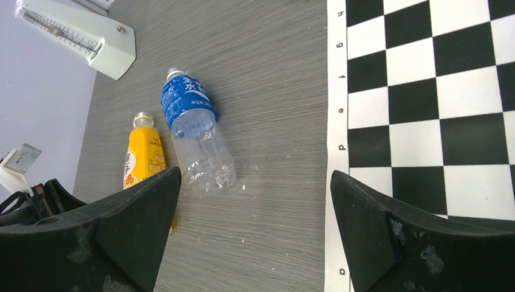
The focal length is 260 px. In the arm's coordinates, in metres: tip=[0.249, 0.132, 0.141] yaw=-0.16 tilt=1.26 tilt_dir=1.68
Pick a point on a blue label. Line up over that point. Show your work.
Blue label: pixel (183, 94)
Where the gripper would land: (342, 195)
Error right in the image: about -0.179 m
Error up in the image: about 0.135 m
Image right, in the arm's axes = (cos(yaw), sin(yaw)) = (cos(-0.16), sin(-0.16)) = (0.987, -0.159)
Image up, in the arm's axes = (-sin(yaw), cos(yaw)) = (0.159, 0.987)
Move = error right * image right + error up * image up = -0.179 * (0.987, -0.159) + 0.135 * (0.159, 0.987) = (-0.155, 0.162) m
Target = tip + move = (0.249, 0.132) + (-0.155, 0.162) = (0.094, 0.294) m
Length of the move = sqrt((-0.155)^2 + 0.162^2) = 0.224 m
Lined up already (within 0.02 m)? 0.224 >= 0.02, so no
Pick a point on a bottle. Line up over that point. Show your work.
Bottle: pixel (206, 162)
Where the gripper would land: (342, 195)
Error right in the image: about -0.129 m
Error up in the image: about 0.038 m
Image right, in the arm's axes = (cos(yaw), sin(yaw)) = (cos(-0.16), sin(-0.16)) = (0.987, -0.159)
Image up, in the arm's axes = (-sin(yaw), cos(yaw)) = (0.159, 0.987)
Move = error right * image right + error up * image up = -0.129 * (0.987, -0.159) + 0.038 * (0.159, 0.987) = (-0.121, 0.058) m
Target = tip + move = (0.249, 0.132) + (-0.121, 0.058) = (0.128, 0.190) m
Length of the move = sqrt((-0.121)^2 + 0.058^2) = 0.134 m
Lined up already (within 0.02 m)? 0.134 >= 0.02, so no
